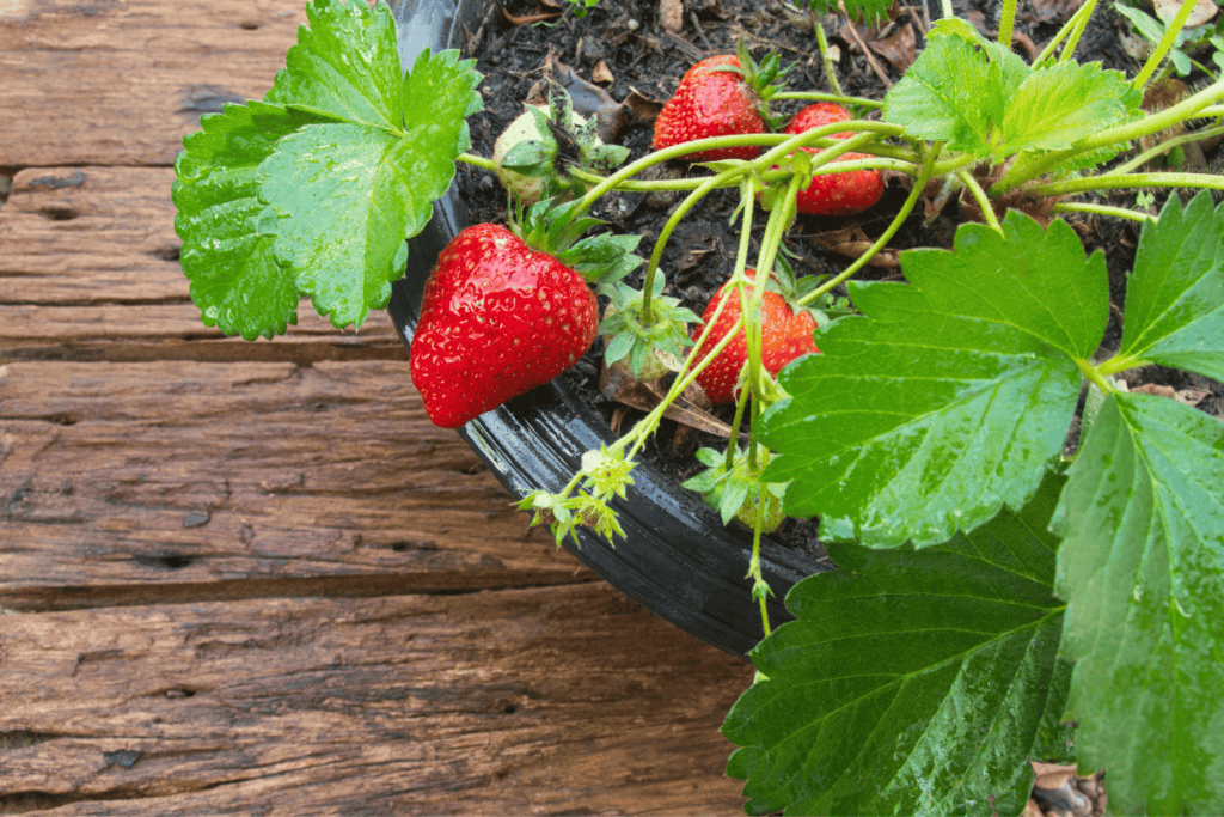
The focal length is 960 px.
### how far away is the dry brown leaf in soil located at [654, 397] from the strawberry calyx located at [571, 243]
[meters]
0.037

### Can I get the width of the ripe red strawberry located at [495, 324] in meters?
0.032

